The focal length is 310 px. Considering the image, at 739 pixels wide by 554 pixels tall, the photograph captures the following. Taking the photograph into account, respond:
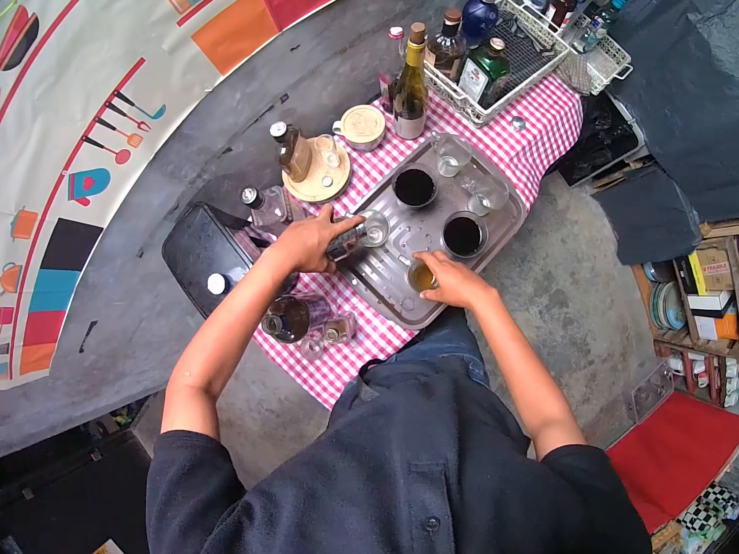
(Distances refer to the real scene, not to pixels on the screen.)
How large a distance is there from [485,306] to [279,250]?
0.322m

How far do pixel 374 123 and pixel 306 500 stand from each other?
683mm

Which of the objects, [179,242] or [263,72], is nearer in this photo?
[263,72]

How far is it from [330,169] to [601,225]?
146.2cm

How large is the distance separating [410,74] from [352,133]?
0.204 m

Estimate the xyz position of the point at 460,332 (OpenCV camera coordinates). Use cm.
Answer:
(21.4, 13.3, 71.0)

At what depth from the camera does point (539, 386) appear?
371 millimetres

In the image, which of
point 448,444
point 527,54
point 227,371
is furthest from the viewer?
point 527,54

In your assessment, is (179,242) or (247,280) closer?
(247,280)

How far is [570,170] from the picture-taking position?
1200 mm

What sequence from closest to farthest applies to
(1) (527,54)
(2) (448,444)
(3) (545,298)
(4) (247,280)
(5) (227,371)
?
1. (2) (448,444)
2. (5) (227,371)
3. (4) (247,280)
4. (1) (527,54)
5. (3) (545,298)

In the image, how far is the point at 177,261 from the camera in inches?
19.04

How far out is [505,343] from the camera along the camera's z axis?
16.65 inches

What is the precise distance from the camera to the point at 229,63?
0.351 m

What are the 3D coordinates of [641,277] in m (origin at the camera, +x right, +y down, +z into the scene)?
(1.495, 0.015, 1.248)

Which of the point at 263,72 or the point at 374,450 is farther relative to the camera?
the point at 263,72

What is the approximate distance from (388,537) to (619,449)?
1.873 metres

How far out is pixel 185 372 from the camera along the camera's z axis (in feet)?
1.076

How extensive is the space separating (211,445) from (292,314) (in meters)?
0.285

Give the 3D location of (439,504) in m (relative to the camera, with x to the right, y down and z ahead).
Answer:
(0.047, 0.170, 0.184)

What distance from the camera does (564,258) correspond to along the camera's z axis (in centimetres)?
132.0

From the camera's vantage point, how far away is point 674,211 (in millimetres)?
818

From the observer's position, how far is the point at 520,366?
1.300 ft
